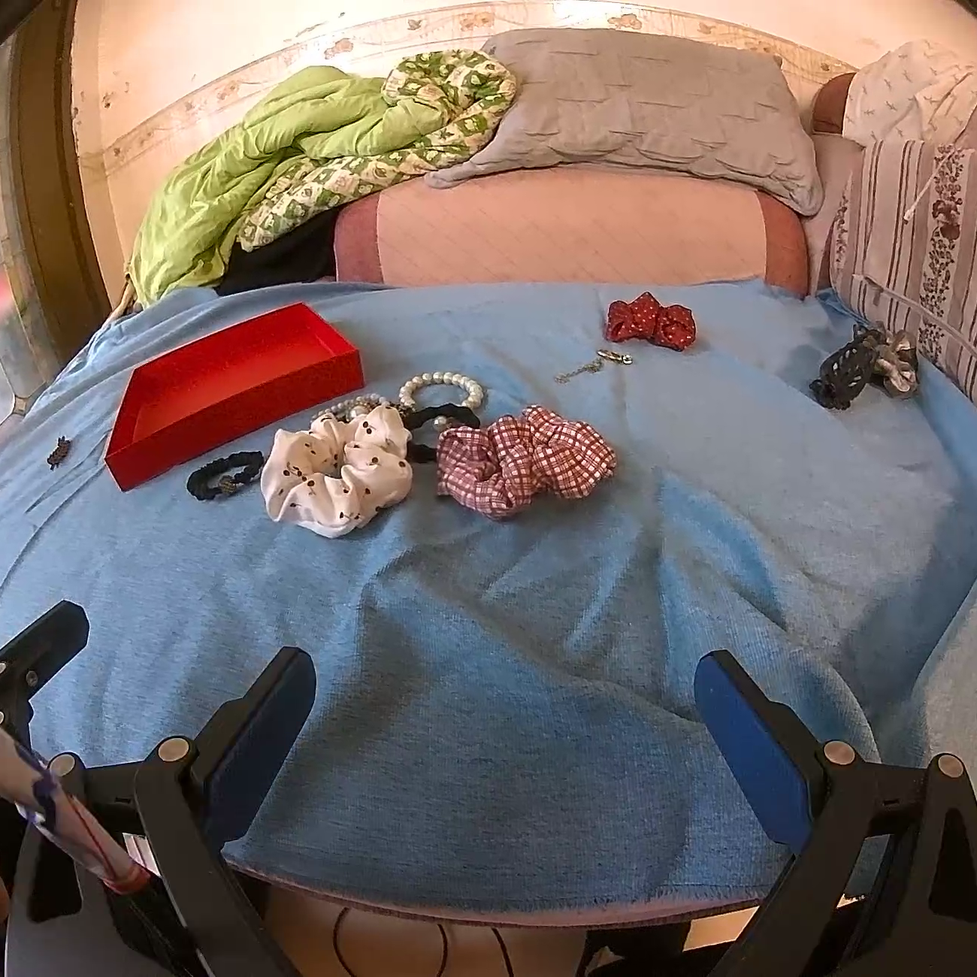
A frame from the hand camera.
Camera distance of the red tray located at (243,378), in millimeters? 409 mm.
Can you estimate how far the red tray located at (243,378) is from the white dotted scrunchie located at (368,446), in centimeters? 28.3 cm.
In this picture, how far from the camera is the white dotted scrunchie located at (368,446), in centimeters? 23.9 cm.
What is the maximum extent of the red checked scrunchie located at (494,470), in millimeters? 90 mm.
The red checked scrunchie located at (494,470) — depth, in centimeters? 23.6 cm.
